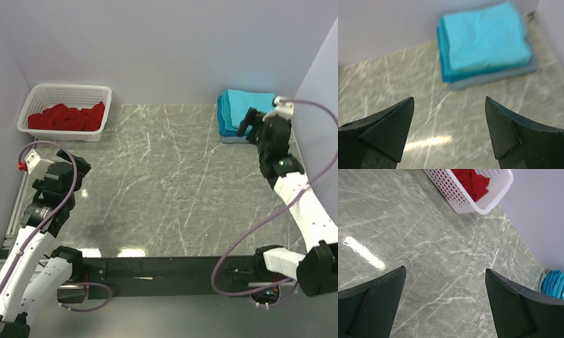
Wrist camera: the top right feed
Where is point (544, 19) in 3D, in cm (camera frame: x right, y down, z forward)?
(30.3, -21.5, 45.9)

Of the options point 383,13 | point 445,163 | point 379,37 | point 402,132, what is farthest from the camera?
point 379,37

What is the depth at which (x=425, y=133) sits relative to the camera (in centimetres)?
40.4

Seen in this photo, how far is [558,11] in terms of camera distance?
39.1 cm

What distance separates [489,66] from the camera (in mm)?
364

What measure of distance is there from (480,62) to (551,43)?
0.902ft

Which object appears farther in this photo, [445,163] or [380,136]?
[445,163]

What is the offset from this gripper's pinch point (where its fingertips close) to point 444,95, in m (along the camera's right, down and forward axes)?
(-0.023, 0.018, 0.291)

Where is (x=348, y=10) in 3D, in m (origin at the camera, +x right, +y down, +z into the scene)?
(-0.302, -0.211, 0.394)

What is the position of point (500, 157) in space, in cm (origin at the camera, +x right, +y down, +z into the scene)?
(3.3, 5.3, 9.9)

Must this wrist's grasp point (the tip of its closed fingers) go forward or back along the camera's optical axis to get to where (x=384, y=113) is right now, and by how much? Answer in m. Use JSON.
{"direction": "back", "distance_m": 0.052}

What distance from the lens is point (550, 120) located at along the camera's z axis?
0.349 metres

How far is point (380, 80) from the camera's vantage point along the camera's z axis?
520mm

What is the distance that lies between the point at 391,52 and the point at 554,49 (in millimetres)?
591

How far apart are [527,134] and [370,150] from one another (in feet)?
0.261

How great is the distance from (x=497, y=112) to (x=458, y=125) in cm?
30.6

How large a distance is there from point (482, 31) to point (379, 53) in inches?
16.64

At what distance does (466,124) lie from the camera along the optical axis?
0.390 meters

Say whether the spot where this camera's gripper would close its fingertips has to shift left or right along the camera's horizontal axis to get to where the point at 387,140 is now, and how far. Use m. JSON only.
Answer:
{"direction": "left", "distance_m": 0.038}

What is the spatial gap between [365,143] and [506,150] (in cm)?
8.0

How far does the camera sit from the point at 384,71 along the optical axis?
53.4 cm

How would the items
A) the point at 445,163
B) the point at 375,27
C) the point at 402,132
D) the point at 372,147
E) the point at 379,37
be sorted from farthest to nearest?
the point at 379,37, the point at 375,27, the point at 445,163, the point at 402,132, the point at 372,147

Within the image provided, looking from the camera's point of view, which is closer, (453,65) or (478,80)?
(453,65)

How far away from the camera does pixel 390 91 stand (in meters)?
0.491

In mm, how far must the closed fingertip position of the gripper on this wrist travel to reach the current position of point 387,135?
72

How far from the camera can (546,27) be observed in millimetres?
457

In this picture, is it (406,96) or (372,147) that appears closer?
(372,147)
